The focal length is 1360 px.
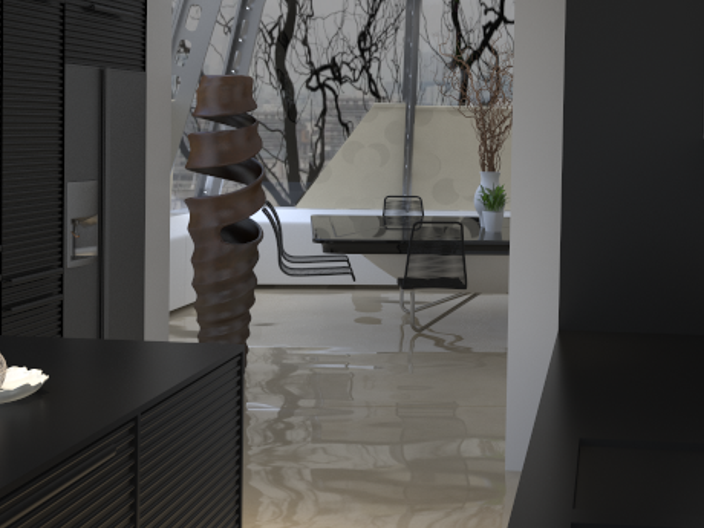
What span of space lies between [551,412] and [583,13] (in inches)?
68.2

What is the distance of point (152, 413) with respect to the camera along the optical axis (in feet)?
11.4

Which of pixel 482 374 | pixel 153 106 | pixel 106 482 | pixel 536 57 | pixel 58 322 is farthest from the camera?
pixel 482 374

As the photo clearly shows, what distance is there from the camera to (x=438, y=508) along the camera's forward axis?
554cm

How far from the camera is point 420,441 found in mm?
6702

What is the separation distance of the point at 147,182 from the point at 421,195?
5.93m

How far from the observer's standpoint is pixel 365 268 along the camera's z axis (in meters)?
12.7

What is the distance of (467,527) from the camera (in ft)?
17.4

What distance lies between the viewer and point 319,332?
10.1 meters

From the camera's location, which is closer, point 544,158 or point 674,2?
point 674,2

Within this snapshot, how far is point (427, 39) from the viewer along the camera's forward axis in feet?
41.3

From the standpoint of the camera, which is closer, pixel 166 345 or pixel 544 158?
pixel 166 345

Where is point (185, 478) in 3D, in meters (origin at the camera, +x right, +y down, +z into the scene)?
(-0.45, 0.58, 3.77)

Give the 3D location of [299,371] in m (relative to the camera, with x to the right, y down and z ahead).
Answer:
(-0.32, 0.66, 8.57)

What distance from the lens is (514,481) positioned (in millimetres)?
5961

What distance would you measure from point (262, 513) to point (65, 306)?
5.23 ft

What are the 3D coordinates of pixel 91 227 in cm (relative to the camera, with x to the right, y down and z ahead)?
(-127, -18, 675)

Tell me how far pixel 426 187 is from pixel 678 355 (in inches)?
355

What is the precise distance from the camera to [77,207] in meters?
6.50

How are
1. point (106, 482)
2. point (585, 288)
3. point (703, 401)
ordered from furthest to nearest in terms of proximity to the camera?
point (585, 288)
point (703, 401)
point (106, 482)

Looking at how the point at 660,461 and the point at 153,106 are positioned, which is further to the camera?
the point at 153,106

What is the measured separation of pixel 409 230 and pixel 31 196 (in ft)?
14.7

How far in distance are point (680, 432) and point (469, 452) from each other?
3.44m
